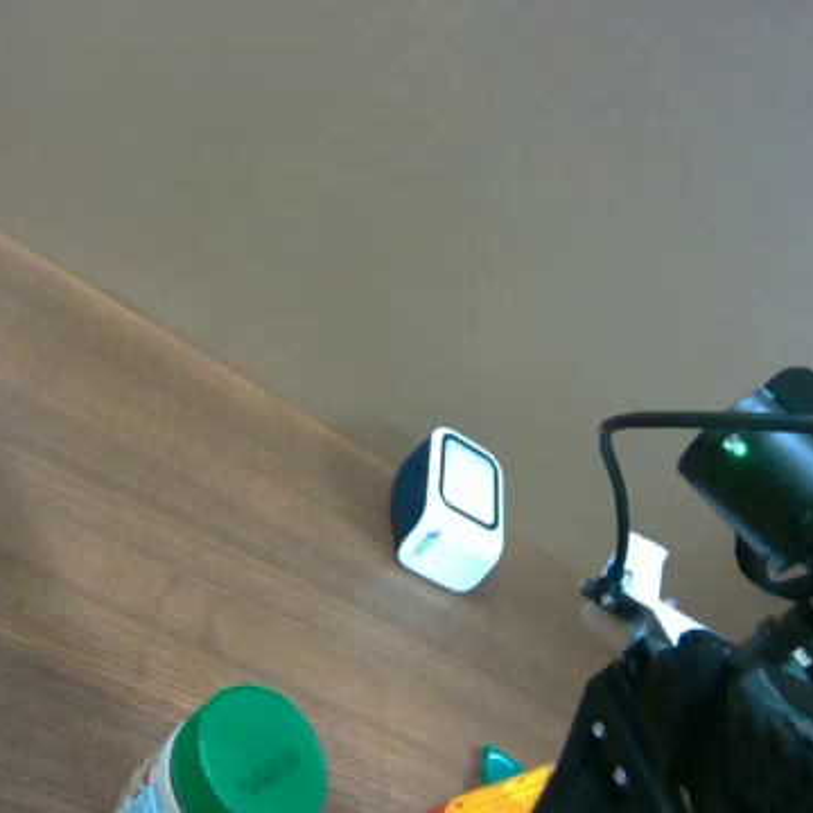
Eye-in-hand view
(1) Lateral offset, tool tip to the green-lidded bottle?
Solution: 2.3 cm to the left
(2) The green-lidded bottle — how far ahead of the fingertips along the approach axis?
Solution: 7.5 cm
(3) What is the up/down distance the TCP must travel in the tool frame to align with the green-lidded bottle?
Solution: 11.6 cm down
